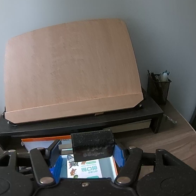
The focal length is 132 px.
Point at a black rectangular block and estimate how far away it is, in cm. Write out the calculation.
Location: (93, 146)
Edge pixels: (72, 148), (115, 143)
Span in pixels = √((115 - 72)² + (148 - 143)²) = 43 px
Physical span ≈ 3.9 cm
Distance from the camera = focal length × physical span / span in pixels = 132 × 3.9 / 43 = 12.0 cm
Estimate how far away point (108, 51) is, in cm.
32.8
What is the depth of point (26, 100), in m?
0.334
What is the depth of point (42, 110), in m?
0.318
